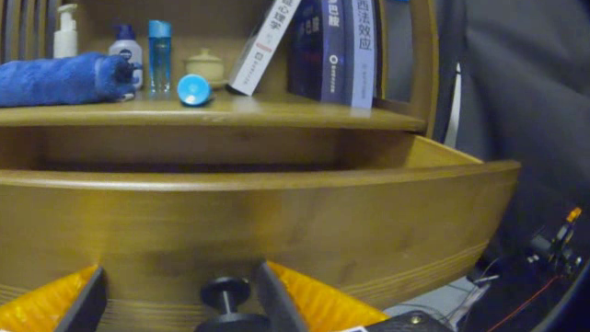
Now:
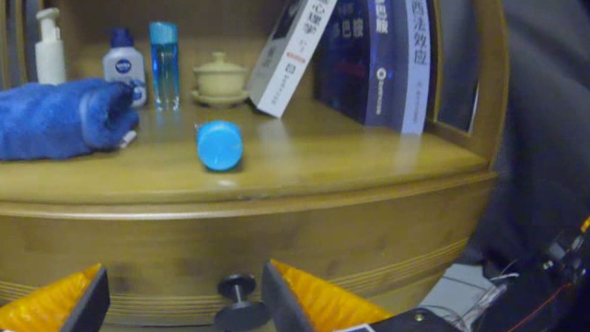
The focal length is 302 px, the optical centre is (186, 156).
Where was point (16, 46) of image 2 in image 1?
[39, 34]
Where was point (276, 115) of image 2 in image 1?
[248, 93]
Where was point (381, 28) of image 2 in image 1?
[333, 23]
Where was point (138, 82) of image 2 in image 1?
[137, 66]
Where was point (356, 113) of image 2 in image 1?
[315, 93]
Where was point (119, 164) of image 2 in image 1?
[120, 107]
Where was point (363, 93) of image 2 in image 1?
[318, 76]
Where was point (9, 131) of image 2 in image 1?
[39, 79]
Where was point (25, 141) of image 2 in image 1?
[50, 87]
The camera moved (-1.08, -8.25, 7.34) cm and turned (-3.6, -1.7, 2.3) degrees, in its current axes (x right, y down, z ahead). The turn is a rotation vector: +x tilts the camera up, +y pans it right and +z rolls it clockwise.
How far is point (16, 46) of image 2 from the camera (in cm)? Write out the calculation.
In image 1: (39, 34)
Lens distortion: too large to triangulate
Estimated depth ≈ 34.3 cm
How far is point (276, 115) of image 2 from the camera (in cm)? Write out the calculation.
In image 1: (248, 93)
Lens distortion: too large to triangulate
Estimated depth ≈ 35.4 cm
